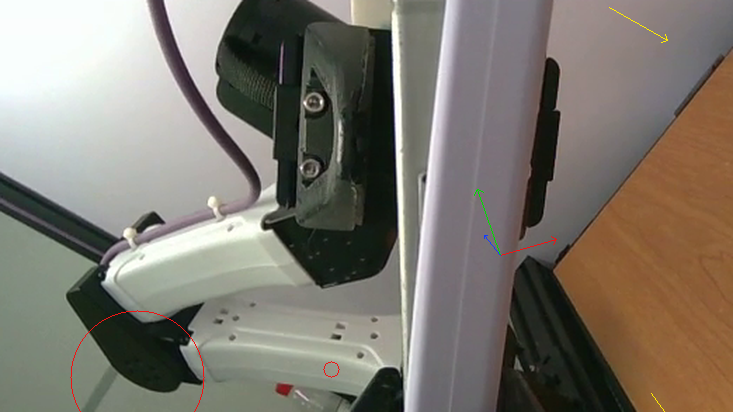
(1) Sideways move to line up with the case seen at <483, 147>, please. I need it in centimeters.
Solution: right 0.4 centimeters
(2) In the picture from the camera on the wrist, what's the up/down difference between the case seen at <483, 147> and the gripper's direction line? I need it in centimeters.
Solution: up 4.6 centimeters
